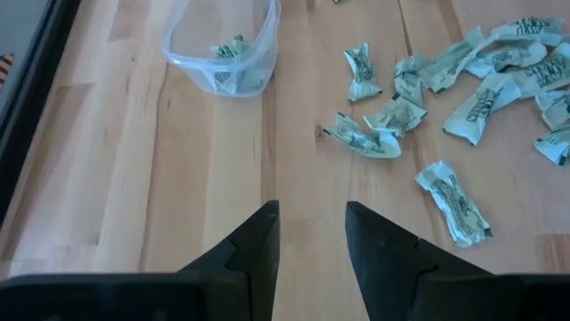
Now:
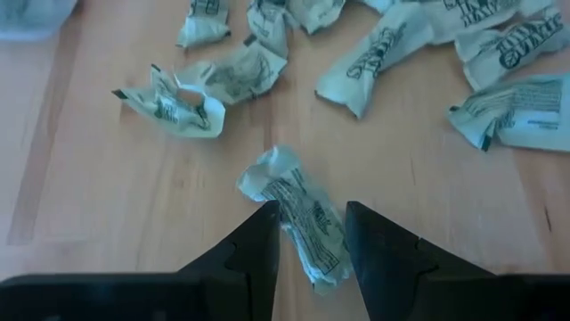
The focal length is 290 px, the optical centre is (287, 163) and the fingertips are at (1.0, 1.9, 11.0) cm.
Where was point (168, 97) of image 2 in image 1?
[360, 134]
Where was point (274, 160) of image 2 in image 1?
[439, 169]
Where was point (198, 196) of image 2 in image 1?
[377, 193]
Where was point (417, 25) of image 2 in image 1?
[509, 87]
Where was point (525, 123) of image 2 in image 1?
out of view
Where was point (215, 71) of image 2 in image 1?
[390, 118]
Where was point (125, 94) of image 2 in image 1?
[329, 132]
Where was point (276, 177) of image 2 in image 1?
[439, 179]
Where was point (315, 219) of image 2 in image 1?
[460, 206]
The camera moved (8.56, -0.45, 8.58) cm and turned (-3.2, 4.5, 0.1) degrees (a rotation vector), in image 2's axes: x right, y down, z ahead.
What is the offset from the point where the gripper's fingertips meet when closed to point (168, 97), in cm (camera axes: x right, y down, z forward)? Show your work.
Match in image 1: (360, 134)
Lens distortion: small
With the camera's turn undone = (360, 134) rotated by (3.2, -4.5, -0.1) degrees = (337, 118)
Shift in x = 337 - 168 = 169 px
Pixels from centre = 337 - 287 = 50 px
Depth = (focal length · move right - pixels from centre · move ahead) / shift = (290 · 8.56 - 50 · 8.58) / 169 = (2482.4 - 429) / 169 = 2053.4 / 169 = 12.2 cm
Right of the camera = (x - centre x) · depth / focal length = (168 - 287) · 12.2 / 290 = -5.0 cm
Down from the camera = (y - centre y) · depth / focal length = (97 - 163) · 12.2 / 290 = -2.8 cm
From the fingertips = (right, down, depth) - fingertips = (-5.0, -2.8, 12.2) - (1.0, 1.9, 11.0) = (-6.0, -4.7, 1.2) cm
Between the fingers? no
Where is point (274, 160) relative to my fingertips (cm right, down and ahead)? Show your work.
Match in image 1: (439, 169)
Lens distortion: small
With the camera's turn undone = (439, 169) rotated by (3.2, -4.5, -0.1) degrees = (411, 153)
Shift in x = 411 - 274 = 137 px
Pixels from centre = 411 - 287 = 124 px
Depth = (focal length · move right - pixels from centre · move ahead) / shift = (290 · 8.56 - 124 · 8.58) / 137 = (2482.4 - 1063.92) / 137 = 1418.48 / 137 = 10.4 cm
Right of the camera = (x - centre x) · depth / focal length = (274 - 287) · 10.4 / 290 = -0.5 cm
Down from the camera = (y - centre y) · depth / focal length = (160 - 163) · 10.4 / 290 = -0.1 cm
From the fingertips = (right, down, depth) - fingertips = (-0.5, -0.1, 10.4) - (1.0, 1.9, 11.0) = (-1.5, -2.0, -0.6) cm
Between the fingers? no
